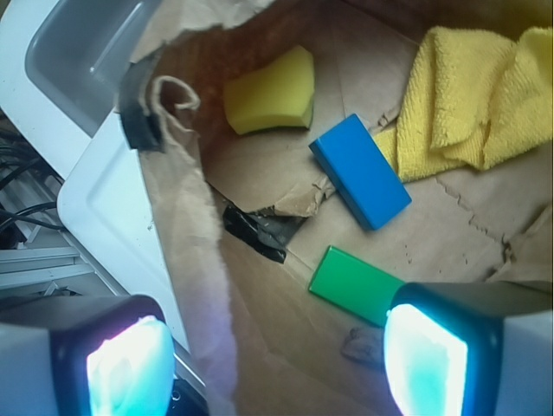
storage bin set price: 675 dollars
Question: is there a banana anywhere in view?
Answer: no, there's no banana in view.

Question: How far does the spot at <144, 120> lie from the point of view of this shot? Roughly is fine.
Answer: 7 cm

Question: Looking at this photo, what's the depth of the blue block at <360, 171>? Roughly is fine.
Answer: 16 cm

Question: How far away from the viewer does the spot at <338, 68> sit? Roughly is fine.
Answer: 18 cm

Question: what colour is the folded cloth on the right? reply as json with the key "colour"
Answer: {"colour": "yellow"}

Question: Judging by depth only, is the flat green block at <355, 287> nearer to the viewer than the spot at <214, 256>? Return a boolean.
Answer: false

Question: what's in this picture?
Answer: a robot gripper with glowing fingertips is over crumpled brown paper holding a few coloured blocks, a yellow sponge-like piece and a cloth, with white and grey trays off to the left.

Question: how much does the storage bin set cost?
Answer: 675 dollars

